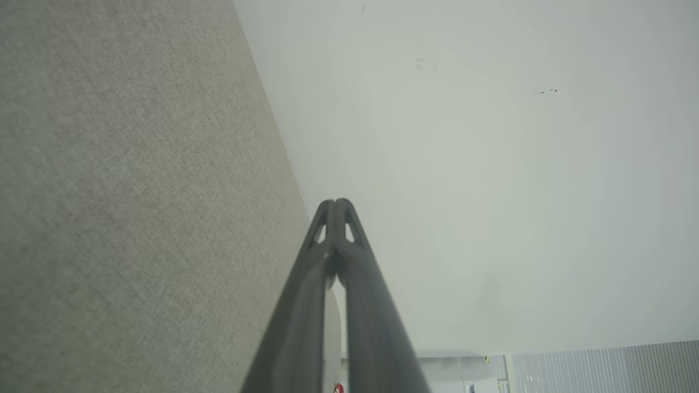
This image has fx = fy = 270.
Operator: camera to the point at (445, 122) distance pls
(A) 19.4 inches (B) 9.7 inches (C) 39.1 inches (D) 4.8 inches
Robot: (A)
Operator: closest to cam between the point at (246, 85) and the point at (502, 90)?
(A) the point at (502, 90) (B) the point at (246, 85)
Robot: (B)
Operator: how far away is the point at (348, 103) from the camera in this shot
(A) 8.8 inches (B) 19.2 inches
Robot: (B)
Operator: The point at (384, 60) is how far from the camera?
(A) 17.5 inches (B) 71.9 inches (C) 145.8 inches (D) 35.5 inches
Robot: (A)
Operator: What's the depth of the point at (348, 55) in this frame?
(A) 26.0 inches (B) 17.4 inches (C) 11.7 inches (D) 38.7 inches
Robot: (B)
Operator: Say how far the point at (384, 60) is from the point at (502, 90).
(A) 23.0 inches (B) 13.9 inches (C) 8.4 inches
Robot: (C)
